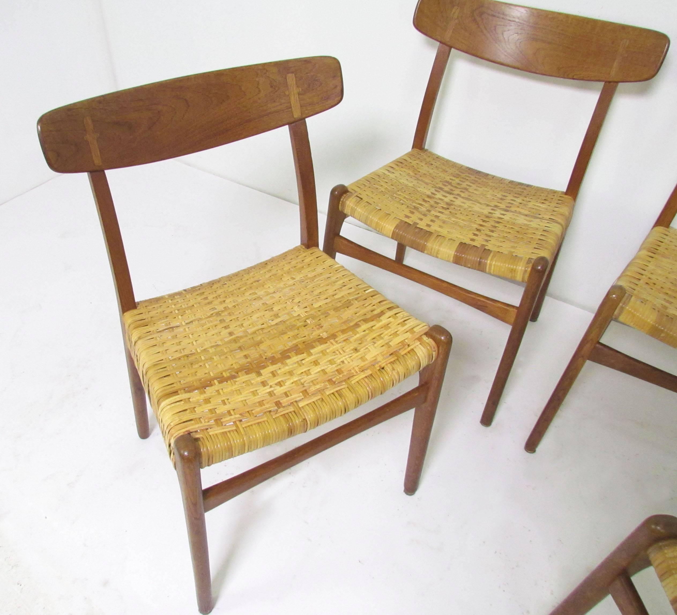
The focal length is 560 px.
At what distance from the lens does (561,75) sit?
1.26 metres

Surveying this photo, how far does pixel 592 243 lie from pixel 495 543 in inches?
35.6

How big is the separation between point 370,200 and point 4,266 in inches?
47.5

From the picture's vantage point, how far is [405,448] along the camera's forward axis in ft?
4.20

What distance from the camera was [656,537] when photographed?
2.17 feet

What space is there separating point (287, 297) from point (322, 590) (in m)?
0.55

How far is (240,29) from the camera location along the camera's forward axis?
182cm

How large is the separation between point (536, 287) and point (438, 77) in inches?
25.0

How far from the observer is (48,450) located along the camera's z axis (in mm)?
1233

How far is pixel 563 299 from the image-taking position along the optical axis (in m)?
1.72

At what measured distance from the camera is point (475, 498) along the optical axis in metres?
1.19

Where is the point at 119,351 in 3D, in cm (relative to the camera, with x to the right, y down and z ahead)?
(-57, 12, 147)

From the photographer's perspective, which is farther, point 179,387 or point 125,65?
point 125,65

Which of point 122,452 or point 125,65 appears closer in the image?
point 122,452

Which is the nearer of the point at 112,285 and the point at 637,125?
the point at 637,125

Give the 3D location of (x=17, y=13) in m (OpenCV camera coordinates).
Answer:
(-1.04, -0.95, 1.82)

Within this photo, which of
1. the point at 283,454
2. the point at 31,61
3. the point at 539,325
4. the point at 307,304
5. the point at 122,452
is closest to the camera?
the point at 283,454

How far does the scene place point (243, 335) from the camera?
977mm

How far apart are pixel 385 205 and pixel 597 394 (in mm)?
748

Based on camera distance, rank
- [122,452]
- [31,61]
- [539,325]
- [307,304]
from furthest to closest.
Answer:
[31,61], [539,325], [122,452], [307,304]

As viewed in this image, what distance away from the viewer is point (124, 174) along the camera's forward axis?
221cm

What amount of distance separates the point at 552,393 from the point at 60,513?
1049 millimetres

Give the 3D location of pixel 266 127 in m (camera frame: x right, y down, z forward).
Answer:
(-0.14, -0.34, 1.05)
